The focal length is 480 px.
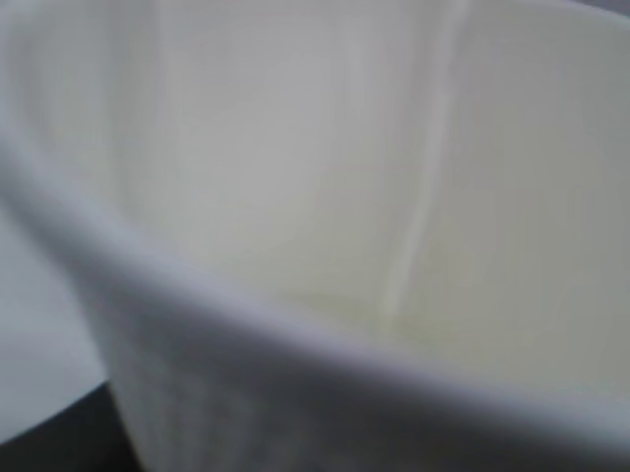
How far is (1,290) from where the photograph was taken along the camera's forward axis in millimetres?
247

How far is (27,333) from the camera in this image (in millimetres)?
229

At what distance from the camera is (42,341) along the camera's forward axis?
22.7 centimetres

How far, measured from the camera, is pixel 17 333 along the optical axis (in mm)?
228

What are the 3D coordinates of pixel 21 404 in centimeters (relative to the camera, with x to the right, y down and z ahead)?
(-12.1, 7.6, 20.2)

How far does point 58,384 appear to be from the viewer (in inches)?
8.30

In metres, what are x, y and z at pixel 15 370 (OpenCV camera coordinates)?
(-0.131, 0.066, 0.213)

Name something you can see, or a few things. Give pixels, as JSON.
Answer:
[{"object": "cup", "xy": [294, 198]}]

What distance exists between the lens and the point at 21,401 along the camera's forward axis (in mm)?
202

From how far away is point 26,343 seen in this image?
0.224 m

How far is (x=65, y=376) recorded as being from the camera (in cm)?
21.4
